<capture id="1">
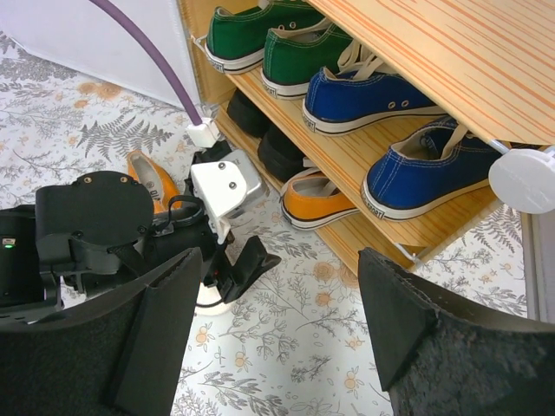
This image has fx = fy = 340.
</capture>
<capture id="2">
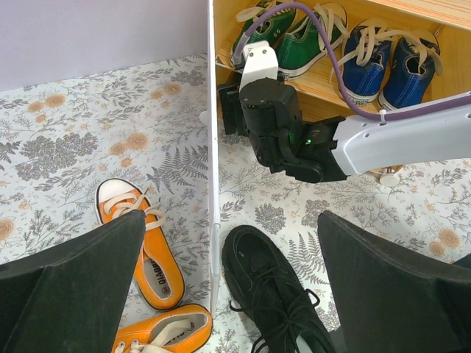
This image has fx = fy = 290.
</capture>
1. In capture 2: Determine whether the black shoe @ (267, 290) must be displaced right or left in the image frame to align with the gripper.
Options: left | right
left
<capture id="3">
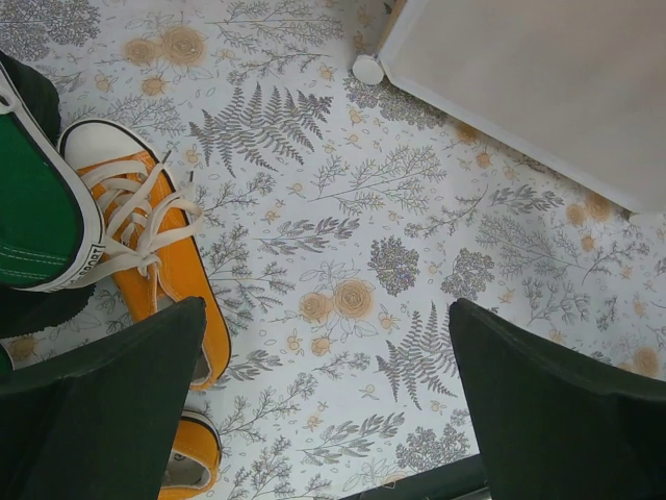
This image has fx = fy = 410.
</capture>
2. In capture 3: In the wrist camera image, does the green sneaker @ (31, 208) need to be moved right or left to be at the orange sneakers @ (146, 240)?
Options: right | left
right
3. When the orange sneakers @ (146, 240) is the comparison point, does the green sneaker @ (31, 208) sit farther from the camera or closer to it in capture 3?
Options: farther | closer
closer
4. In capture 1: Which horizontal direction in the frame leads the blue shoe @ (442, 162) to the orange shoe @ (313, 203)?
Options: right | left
left
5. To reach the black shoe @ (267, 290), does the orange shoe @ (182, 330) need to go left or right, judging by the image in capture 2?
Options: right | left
right
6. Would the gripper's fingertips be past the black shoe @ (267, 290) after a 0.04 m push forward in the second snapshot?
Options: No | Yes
No
